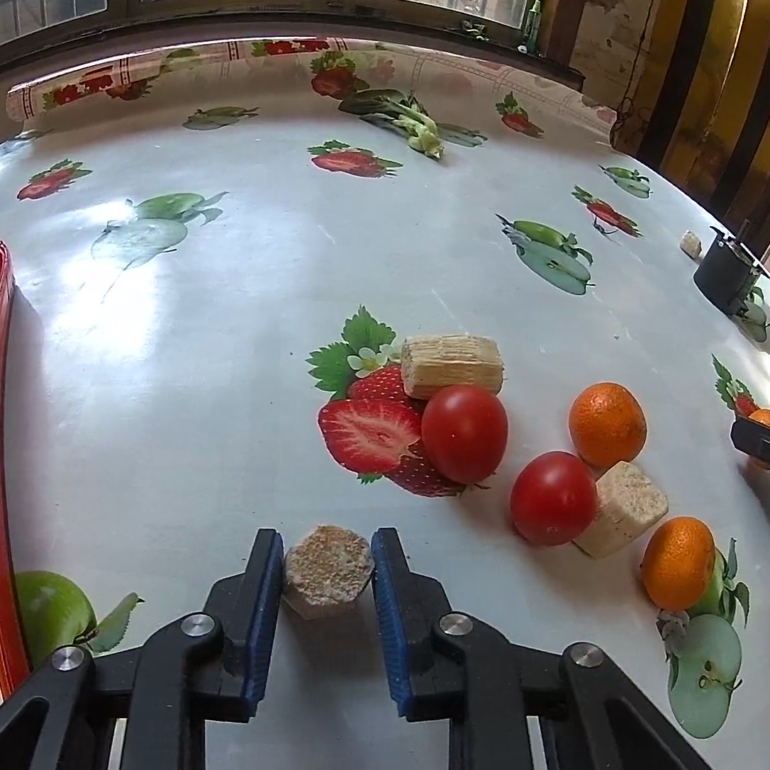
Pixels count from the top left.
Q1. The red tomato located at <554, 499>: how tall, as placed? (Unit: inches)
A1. It's 1.1 inches tall.

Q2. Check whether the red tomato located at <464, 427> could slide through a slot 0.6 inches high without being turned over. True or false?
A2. false

